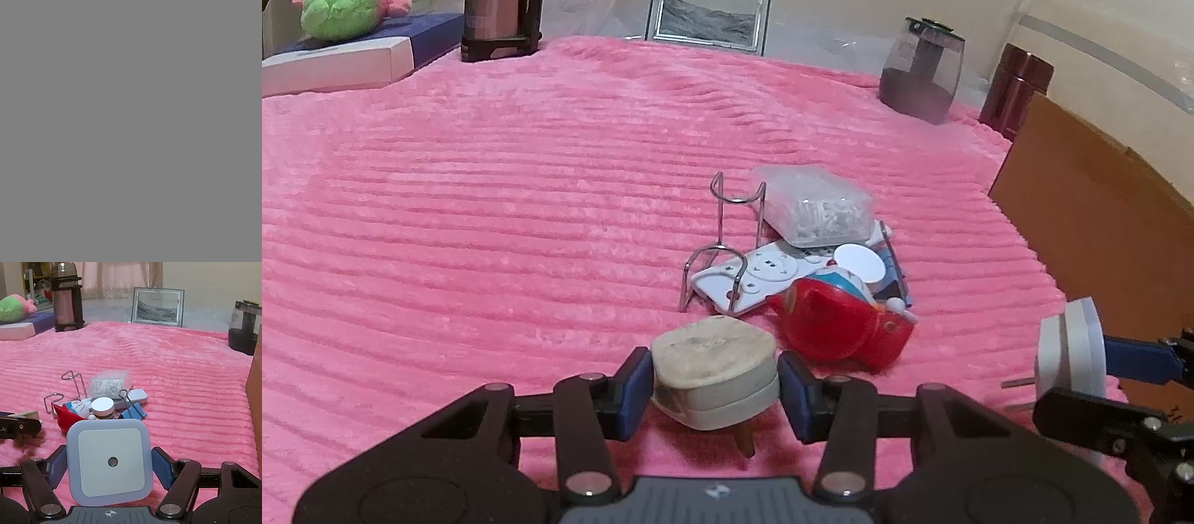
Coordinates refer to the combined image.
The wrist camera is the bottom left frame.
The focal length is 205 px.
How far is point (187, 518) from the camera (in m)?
0.053
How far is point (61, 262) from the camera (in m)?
1.909
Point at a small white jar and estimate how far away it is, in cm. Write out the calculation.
Position in the image: (102, 408)
Endpoints: (92, 408), (114, 408)
Size in the image = 114 − 92 = 22 px
Actual size ≈ 3.0 cm
Depth = focal length × actual size ÷ size in the image = 205 × 3.0 ÷ 22 = 28.0 cm
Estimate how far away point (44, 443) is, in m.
0.252
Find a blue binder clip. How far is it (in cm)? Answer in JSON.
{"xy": [133, 412], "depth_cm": 28.4}
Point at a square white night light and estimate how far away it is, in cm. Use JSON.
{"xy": [109, 481], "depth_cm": 11.9}
